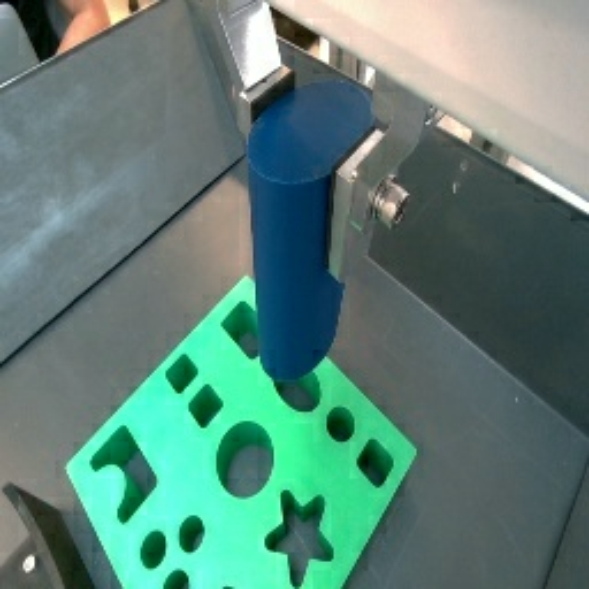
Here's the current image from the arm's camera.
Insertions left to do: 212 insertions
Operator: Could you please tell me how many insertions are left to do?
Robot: 212 insertions
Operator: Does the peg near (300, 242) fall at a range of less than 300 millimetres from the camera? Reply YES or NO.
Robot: YES
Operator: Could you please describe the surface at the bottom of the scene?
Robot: A flat, dark grey surface
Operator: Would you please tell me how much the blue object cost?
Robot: Sorry, the photo can't tell me that.
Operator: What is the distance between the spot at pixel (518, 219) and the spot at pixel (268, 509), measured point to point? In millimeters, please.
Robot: 305 millimetres
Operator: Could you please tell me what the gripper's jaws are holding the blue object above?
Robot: A green board with shaped holes
